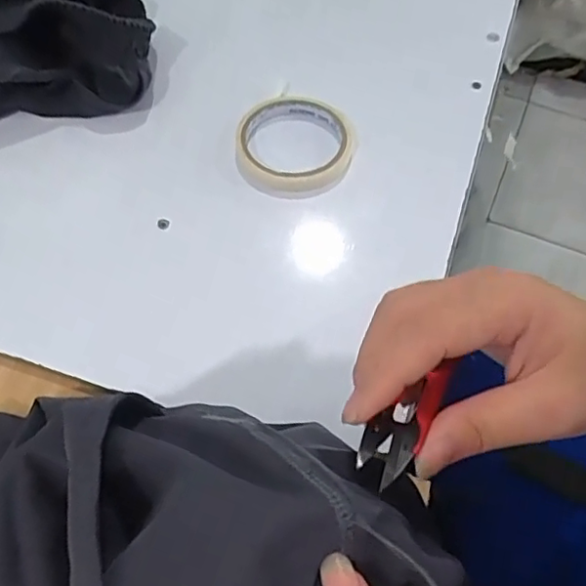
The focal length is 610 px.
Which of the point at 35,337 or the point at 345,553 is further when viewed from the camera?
the point at 35,337

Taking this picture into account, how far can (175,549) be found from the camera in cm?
19.3

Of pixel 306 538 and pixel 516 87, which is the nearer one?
pixel 306 538

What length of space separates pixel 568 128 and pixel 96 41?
4.423 feet

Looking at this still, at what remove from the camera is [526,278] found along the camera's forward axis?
0.784 ft

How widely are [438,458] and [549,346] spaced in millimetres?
61

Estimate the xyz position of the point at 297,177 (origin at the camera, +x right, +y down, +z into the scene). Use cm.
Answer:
(0.4, -9.0, 47.2)

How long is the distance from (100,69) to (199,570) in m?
0.43

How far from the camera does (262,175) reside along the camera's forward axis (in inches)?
18.76

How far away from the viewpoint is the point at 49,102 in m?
0.51

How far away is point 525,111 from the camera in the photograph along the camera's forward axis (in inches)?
60.32

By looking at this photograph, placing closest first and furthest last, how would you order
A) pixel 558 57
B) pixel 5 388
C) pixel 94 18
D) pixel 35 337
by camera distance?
pixel 5 388, pixel 94 18, pixel 35 337, pixel 558 57

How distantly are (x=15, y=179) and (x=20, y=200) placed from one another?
0.02 meters

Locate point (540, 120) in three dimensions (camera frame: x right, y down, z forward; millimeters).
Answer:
(625, -434, 1521)

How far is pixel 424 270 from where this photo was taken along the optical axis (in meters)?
1.44

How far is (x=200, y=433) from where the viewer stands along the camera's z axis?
242mm

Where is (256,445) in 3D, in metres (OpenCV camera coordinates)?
(-0.014, 0.057, 0.226)

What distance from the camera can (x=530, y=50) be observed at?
1505 millimetres

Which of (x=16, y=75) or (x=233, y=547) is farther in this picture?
(x=16, y=75)

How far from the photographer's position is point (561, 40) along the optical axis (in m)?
1.48

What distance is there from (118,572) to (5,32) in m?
0.45

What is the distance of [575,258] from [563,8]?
2.074 feet

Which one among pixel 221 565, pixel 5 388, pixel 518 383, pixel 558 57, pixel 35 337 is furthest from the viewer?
pixel 558 57
